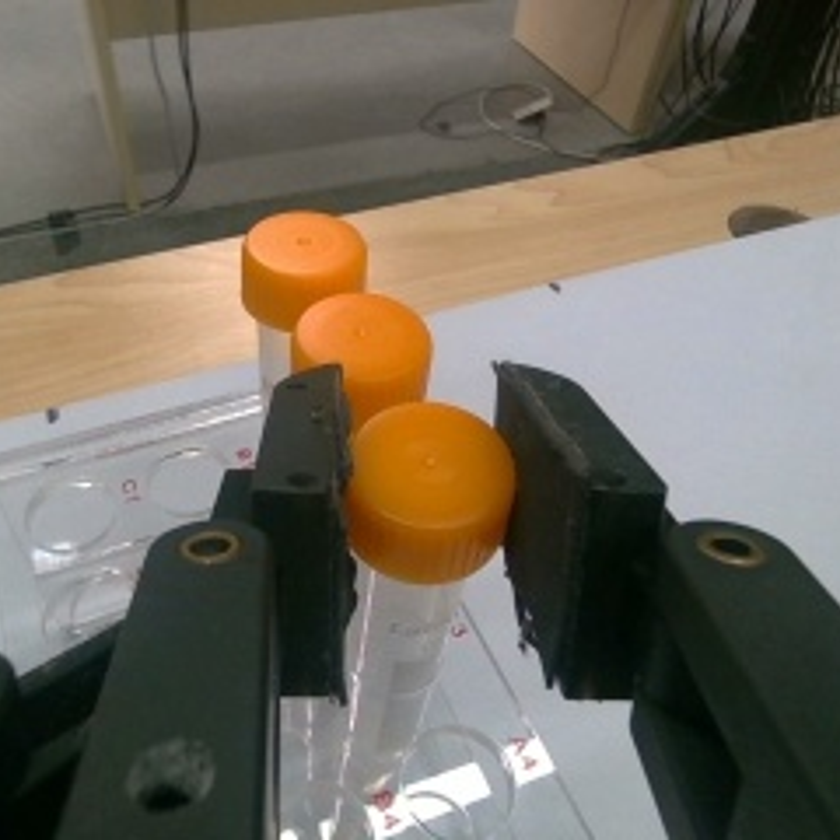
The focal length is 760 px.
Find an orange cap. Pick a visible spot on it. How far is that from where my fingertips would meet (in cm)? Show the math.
Where the fingertips would meet: pixel (411, 462), depth ≈ 11.2 cm
Orange cap: pixel (432, 463), depth ≈ 8.6 cm
Forward = object depth - fingertip depth = 8.6 - 11.2 = -2.6 cm
Right of the fingertips ≈ 0.0 cm
Down from the fingertips ≈ -0.1 cm
Distance = sqrt(forward^2 + right^2 + down^2) = sqrt((-2.6)^2 + 0.0^2 + (-0.1)^2) = 2.6 cm
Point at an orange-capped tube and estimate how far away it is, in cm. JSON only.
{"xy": [362, 330], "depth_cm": 9.8}
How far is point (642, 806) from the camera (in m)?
0.18
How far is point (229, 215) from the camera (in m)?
1.52
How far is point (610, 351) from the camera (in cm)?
28.5
